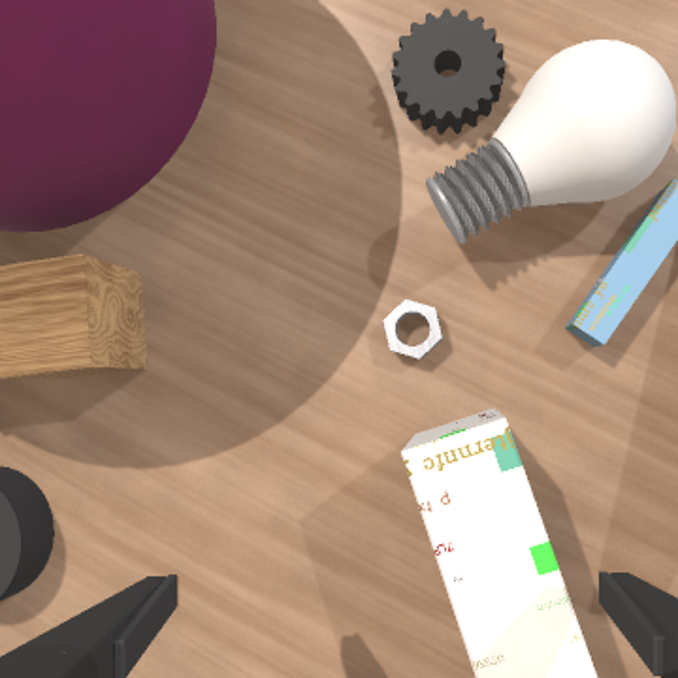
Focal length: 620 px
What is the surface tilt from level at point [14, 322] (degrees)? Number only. 0
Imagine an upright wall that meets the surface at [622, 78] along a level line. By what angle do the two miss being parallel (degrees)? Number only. 78
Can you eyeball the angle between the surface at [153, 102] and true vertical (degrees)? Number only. 8
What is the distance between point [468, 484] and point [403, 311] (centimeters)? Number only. 7.5
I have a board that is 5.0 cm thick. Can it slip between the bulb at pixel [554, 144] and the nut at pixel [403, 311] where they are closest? Nope.
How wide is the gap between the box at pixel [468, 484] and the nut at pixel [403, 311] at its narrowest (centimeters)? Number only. 2.5
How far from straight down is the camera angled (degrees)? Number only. 12
